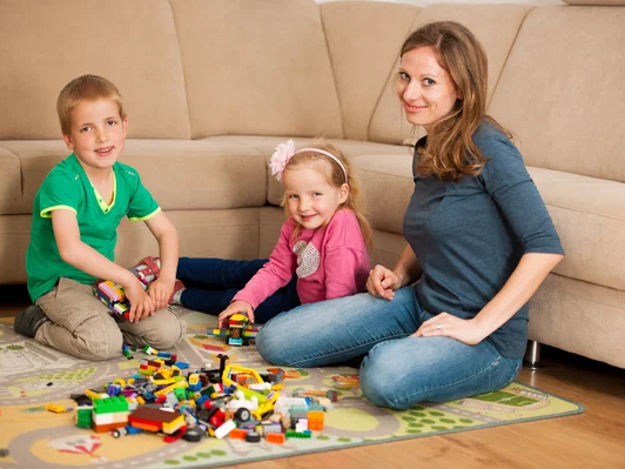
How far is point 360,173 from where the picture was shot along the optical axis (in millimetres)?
2640

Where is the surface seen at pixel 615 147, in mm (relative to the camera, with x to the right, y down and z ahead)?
(880, -253, 2544)

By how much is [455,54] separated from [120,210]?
1023 mm

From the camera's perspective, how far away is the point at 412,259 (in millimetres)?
2219

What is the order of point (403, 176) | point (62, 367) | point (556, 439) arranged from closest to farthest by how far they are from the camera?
1. point (556, 439)
2. point (62, 367)
3. point (403, 176)

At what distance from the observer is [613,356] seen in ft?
6.46

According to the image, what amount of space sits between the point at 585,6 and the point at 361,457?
1.91m

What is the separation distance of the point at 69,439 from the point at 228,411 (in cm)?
30

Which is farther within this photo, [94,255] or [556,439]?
[94,255]

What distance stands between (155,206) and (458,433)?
45.3 inches

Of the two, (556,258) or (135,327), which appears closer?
(556,258)

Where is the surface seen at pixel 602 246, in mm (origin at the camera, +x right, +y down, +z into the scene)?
(636, 26, 1921)

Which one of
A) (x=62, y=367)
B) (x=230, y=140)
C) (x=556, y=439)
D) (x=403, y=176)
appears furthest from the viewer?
(x=230, y=140)

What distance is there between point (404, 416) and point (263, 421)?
1.02 feet

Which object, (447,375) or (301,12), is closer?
(447,375)

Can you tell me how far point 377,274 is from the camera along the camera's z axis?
2120 mm

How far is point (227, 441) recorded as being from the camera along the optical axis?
64.0 inches

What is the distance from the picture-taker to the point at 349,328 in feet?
6.80

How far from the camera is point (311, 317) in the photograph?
2123 mm

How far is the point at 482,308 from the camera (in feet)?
6.27

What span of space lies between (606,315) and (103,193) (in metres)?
1.31

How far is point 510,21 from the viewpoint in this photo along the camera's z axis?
308 cm

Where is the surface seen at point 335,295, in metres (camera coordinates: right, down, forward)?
(0.06, 0.15, 2.22)
